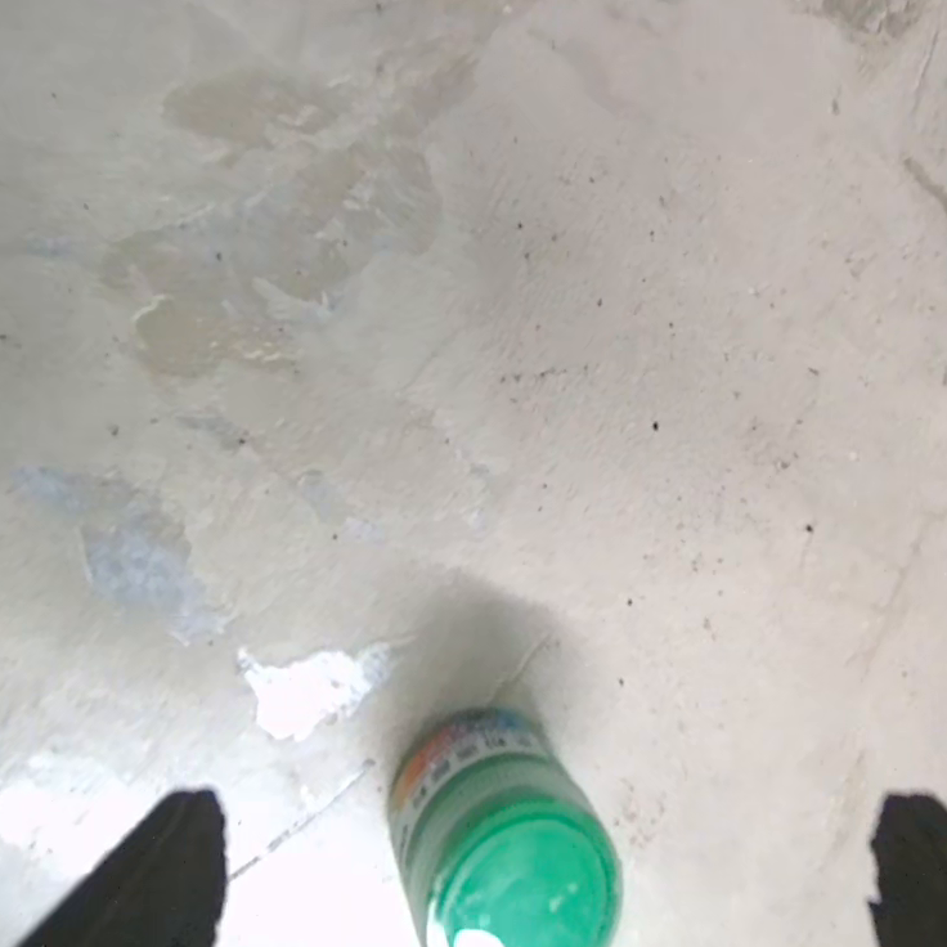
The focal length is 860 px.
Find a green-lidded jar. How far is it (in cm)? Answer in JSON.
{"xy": [499, 838], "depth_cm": 13.2}
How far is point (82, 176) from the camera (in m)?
0.140
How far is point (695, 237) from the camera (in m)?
0.177
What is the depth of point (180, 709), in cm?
14.6
